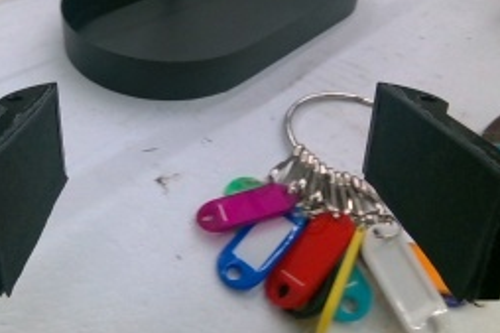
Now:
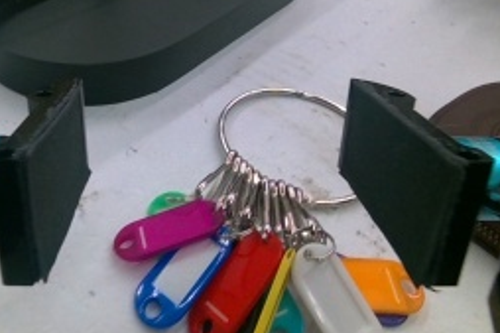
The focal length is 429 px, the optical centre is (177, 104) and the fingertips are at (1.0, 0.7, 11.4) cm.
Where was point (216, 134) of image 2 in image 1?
[283, 130]
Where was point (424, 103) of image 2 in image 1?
[479, 112]
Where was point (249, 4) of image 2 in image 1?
[309, 17]
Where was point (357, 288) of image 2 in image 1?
[421, 267]
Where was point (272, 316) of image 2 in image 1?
[344, 285]
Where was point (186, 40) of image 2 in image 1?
[252, 46]
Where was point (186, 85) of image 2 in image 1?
[252, 87]
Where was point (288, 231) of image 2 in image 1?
[355, 214]
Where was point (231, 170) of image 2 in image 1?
[299, 161]
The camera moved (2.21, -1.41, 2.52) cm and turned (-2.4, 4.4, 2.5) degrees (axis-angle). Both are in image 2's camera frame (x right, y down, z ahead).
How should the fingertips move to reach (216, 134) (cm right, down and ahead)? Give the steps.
Match in image 1: (283, 130)
Lens distortion: small
Without the rotation = (283, 130) rotated by (2.4, -4.4, -2.5) degrees = (249, 108)
Parallax in x = 249 - 216 = 33 px
Pixels from centre = 249 - 177 = 72 px
Depth = (focal length * move right - pixels from centre * move ahead) / parallax = (429 * 2.21 - 72 * 2.52) / 33 = (948.09 - 181.44) / 33 = 766.65 / 33 = 23.2 cm
Right of the camera = (x - centre x) * depth / focal length = (216 - 177) * 23.2 / 429 = 2.1 cm
Down from the camera = (y - centre y) * depth / focal length = (134 - 104) * 23.2 / 429 = 1.6 cm
From the fingertips = (right, down, depth) - fingertips = (2.1, 1.6, 23.2) - (1.0, 0.7, 11.4) = (1.1, 0.9, 11.8) cm
If I closed now, would that point be between the fingertips? no
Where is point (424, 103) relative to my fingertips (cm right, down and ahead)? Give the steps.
Match in image 1: (479, 112)
Lens distortion: small
Without the rotation = (479, 112) rotated by (2.4, -4.4, -2.5) degrees = (432, 82)
Parallax in y = 82 - 103 = -21 px
Pixels from centre = 82 - 104 = -22 px
Depth = (focal length * move down - pixels from centre * move ahead) / parallax = (429 * (-1.41) - (-22) * 2.52) / (-21) = (-604.89 - (-55.44)) / (-21) = -549.45 / (-21) = 26.2 cm
Right of the camera = (x - centre x) * depth / focal length = (424 - 177) * 26.2 / 429 = 15.1 cm
Down from the camera = (y - centre y) * depth / focal length = (103 - 104) * 26.2 / 429 = -0.1 cm
From the fingertips = (right, down, depth) - fingertips = (15.1, -0.1, 26.2) - (1.0, 0.7, 11.4) = (14.1, -0.8, 14.8) cm
If I closed now, would that point be between the fingertips? no
